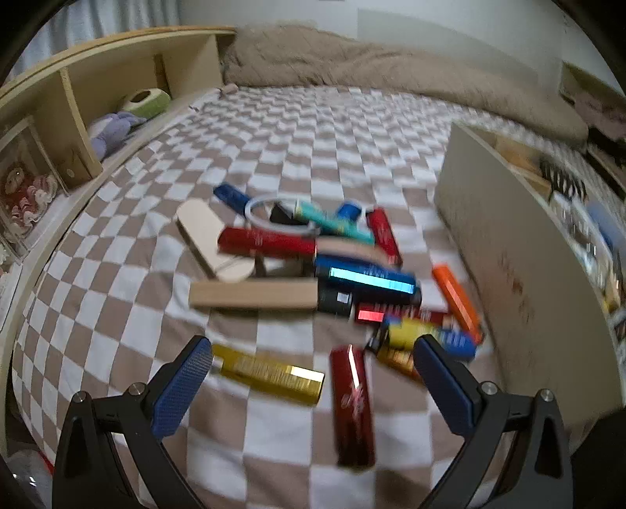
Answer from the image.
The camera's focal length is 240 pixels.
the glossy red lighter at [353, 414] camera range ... 12.1 centimeters.
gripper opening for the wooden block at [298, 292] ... 2.1 centimeters.
